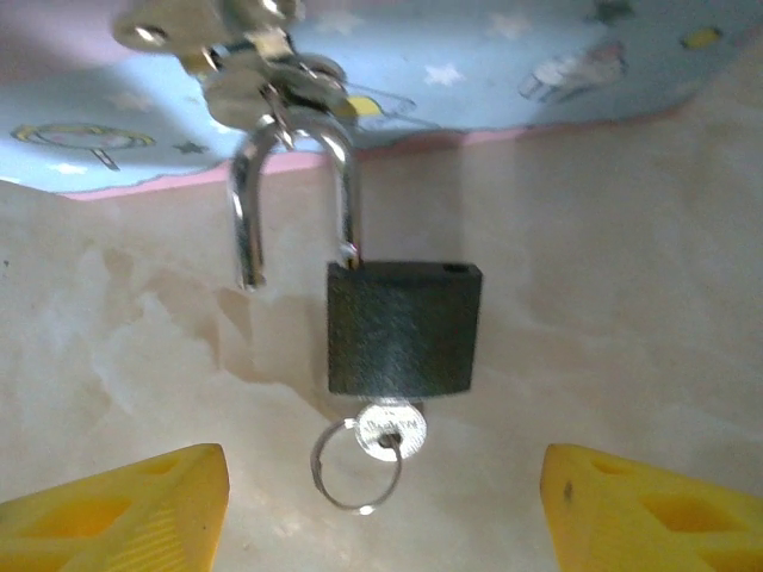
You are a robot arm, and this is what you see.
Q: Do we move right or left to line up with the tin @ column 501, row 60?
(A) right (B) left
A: A
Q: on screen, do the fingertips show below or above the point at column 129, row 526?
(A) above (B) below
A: A
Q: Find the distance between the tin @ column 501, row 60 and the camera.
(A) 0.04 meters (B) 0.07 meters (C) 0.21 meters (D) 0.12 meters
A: B
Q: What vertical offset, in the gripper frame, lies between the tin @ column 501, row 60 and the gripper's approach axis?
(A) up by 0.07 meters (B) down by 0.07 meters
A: A
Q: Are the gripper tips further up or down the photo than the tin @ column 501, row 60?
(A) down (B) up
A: A
